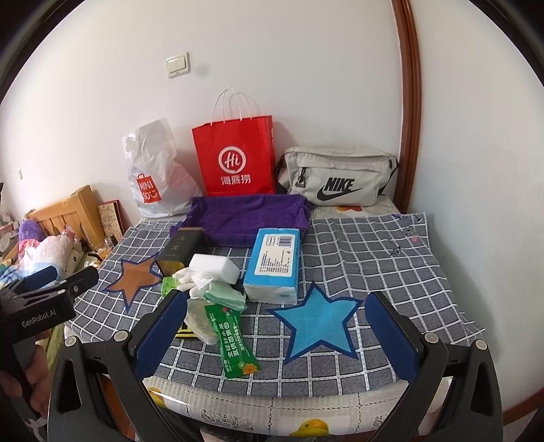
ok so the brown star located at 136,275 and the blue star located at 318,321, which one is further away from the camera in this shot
The brown star, by depth.
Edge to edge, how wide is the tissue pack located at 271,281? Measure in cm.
Approximately 9.0 centimeters.
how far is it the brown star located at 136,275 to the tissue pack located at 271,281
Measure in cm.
About 35.6 centimeters.
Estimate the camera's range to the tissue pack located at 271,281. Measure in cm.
Its depth is about 34.2 centimeters.
